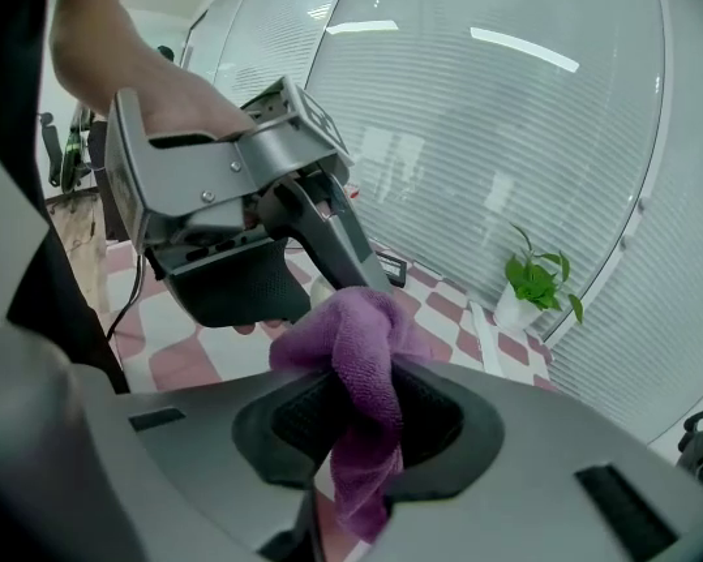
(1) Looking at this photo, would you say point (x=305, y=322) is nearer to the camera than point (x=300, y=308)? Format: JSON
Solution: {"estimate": true}
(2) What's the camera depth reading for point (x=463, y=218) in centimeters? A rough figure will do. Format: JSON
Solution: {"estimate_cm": 46}
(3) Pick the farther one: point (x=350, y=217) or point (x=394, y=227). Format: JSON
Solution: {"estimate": "point (x=394, y=227)"}
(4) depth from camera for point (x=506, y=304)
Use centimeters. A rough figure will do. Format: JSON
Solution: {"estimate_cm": 36}
